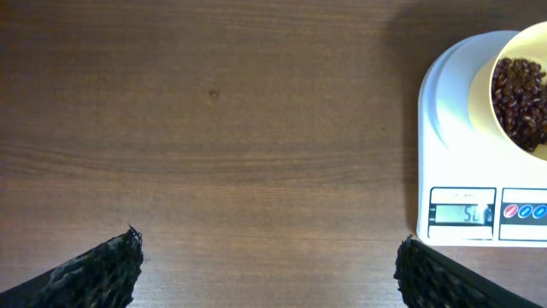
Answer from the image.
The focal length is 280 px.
[request] How far would the fingers have to move in a straight line to touch the white scale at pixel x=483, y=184 (millimetres)? Just the number.
[reply] 287
